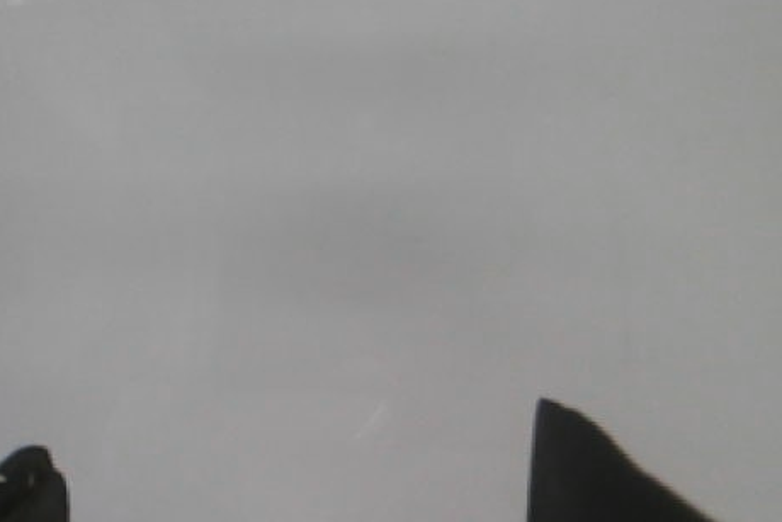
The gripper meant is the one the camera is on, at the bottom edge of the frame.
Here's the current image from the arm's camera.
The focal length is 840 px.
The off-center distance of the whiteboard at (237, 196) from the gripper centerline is 2.8cm left.
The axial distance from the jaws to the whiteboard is 27.8cm.
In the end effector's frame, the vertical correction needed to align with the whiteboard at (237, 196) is 3.3cm down.
